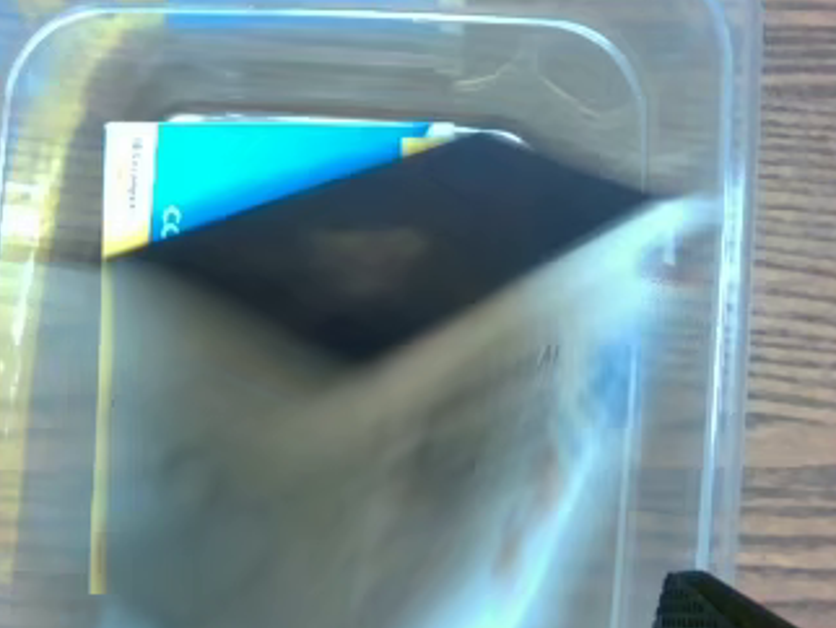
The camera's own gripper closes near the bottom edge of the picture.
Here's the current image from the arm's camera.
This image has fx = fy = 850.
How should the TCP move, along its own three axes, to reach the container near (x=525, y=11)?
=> 55 millimetres to the right, 52 millimetres up and 151 millimetres forward
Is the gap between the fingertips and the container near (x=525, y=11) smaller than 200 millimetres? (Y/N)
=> Y
